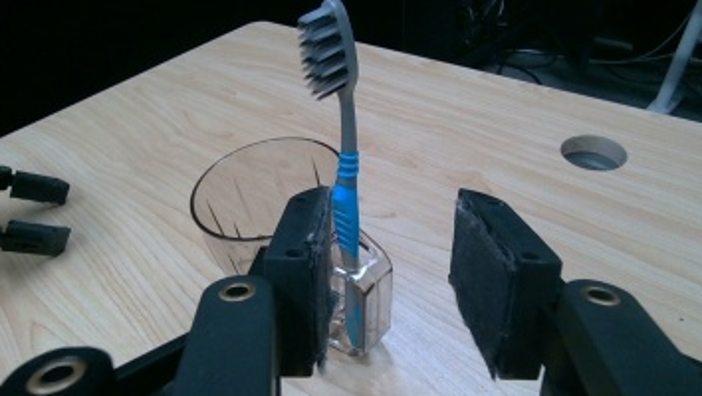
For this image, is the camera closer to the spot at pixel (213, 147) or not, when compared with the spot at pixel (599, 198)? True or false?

false

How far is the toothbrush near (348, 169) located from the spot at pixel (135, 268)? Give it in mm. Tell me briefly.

It comes to 227 mm.

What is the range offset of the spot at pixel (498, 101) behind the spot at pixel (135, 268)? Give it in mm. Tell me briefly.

It's 108 mm farther away.

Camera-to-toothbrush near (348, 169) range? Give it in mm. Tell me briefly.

It's about 170 mm away.

